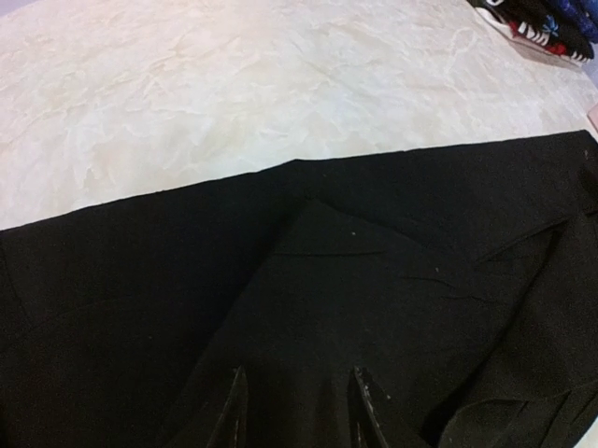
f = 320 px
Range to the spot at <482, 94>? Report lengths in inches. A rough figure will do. About 10 in
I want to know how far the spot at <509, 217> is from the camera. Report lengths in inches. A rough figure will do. About 8 in
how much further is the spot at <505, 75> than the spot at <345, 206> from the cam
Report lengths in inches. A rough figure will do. About 5 in
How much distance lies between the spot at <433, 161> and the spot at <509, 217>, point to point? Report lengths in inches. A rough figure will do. About 3 in
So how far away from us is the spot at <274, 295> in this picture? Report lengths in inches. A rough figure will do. About 5 in
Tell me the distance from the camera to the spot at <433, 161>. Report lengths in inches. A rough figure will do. About 8 in
